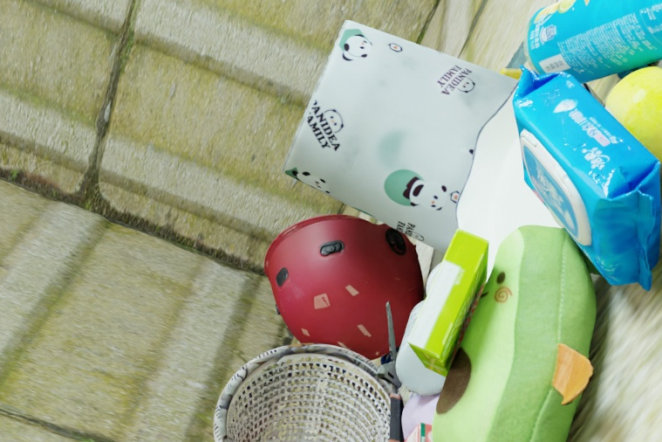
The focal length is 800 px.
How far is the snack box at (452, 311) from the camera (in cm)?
59.6
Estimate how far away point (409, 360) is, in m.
0.822
